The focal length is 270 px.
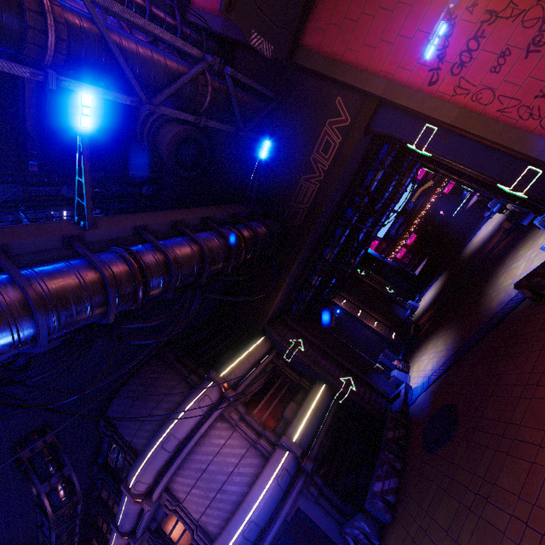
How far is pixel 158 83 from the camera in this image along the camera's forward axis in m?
8.58

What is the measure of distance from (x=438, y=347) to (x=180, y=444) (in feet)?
50.1

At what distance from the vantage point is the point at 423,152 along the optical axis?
473 inches

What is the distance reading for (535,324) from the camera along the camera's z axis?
32.3 ft

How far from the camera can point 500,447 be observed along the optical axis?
25.7 ft

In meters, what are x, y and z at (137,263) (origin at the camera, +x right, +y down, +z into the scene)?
(-3.83, -0.25, 7.73)

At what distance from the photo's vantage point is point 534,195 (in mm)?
9812

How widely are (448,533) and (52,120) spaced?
63.8ft

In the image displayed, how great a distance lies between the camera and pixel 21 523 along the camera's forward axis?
13844mm

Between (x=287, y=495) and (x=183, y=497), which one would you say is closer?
(x=287, y=495)

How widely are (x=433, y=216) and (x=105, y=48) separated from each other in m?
60.3

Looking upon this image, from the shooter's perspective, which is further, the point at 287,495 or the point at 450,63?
the point at 287,495

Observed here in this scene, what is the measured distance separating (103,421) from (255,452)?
25.5ft

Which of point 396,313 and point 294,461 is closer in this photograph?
point 294,461

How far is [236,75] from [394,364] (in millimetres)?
18722

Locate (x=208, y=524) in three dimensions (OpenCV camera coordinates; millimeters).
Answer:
(-2776, 10865, 11766)

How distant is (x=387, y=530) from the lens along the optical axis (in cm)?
1007

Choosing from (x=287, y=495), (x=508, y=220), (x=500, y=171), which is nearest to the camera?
(x=500, y=171)

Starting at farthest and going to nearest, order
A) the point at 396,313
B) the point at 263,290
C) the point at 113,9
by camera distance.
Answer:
the point at 396,313 > the point at 263,290 > the point at 113,9

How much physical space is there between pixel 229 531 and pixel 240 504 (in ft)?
2.93

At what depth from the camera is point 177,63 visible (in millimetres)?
8977

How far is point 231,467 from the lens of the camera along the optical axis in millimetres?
12188

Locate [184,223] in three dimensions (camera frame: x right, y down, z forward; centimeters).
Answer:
(-336, -187, 1040)
